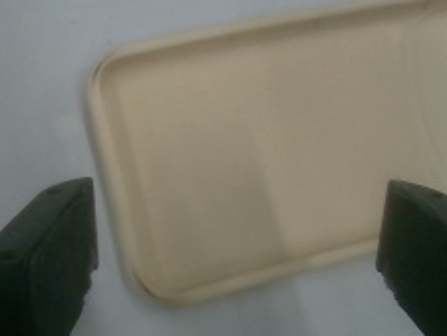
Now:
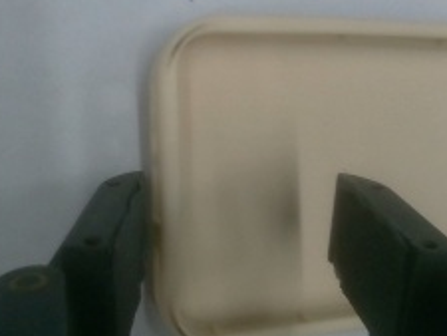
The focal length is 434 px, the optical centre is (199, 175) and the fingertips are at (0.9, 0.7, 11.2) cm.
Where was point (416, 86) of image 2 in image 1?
[309, 63]
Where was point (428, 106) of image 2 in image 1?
[325, 77]
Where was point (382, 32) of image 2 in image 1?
[264, 27]
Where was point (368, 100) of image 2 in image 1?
[272, 83]
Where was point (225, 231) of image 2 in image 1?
[179, 214]
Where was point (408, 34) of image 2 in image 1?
[287, 24]
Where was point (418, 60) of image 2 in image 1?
[303, 42]
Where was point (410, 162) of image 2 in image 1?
[326, 125]
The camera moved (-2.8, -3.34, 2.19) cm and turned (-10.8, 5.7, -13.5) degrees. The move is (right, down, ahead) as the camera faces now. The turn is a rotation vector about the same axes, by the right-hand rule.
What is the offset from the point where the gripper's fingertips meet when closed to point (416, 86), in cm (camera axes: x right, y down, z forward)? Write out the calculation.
In image 1: (309, 63)
Lens distortion: small
Corrected for the turn = (309, 63) rotated by (10.8, -5.7, 13.5) degrees = (303, 1)
Disparity in x = 303 - 416 = -113 px
Pixels from centre = 303 - 199 = 104 px
Depth = (focal length × move right - pixels from centre × move ahead) / disparity = (434 × (-2.8) - 104 × 2.19) / (-113) = (-1215.2 - 227.76) / (-113) = -1442.96 / (-113) = 12.8 cm
Right of the camera = (x - centre x) × depth / focal length = (416 - 199) × 12.8 / 434 = 6.4 cm
Down from the camera = (y - centre y) × depth / focal length = (86 - 175) × 12.8 / 434 = -2.6 cm
From the fingertips = (right, down, depth) - fingertips = (6.4, -2.6, 12.8) - (0.9, 0.7, 11.2) = (5.5, -3.3, 1.6) cm
Between the fingers? no
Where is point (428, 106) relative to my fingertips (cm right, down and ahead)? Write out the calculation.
In image 1: (325, 77)
Lens distortion: small
Corrected for the turn = (325, 77) rotated by (10.8, -5.7, 13.5) degrees = (315, 20)
Disparity in x = 315 - 428 = -113 px
Pixels from centre = 315 - 199 = 116 px
Depth = (focal length × move right - pixels from centre × move ahead) / disparity = (434 × (-2.8) - 116 × 2.19) / (-113) = (-1215.2 - 254.04) / (-113) = -1469.24 / (-113) = 13.0 cm
Right of the camera = (x - centre x) × depth / focal length = (428 - 199) × 13.0 / 434 = 6.9 cm
Down from the camera = (y - centre y) × depth / focal length = (106 - 175) × 13.0 / 434 = -2.1 cm
From the fingertips = (right, down, depth) - fingertips = (6.9, -2.1, 13.0) - (0.9, 0.7, 11.2) = (6.0, -2.8, 1.8) cm
Between the fingers? no
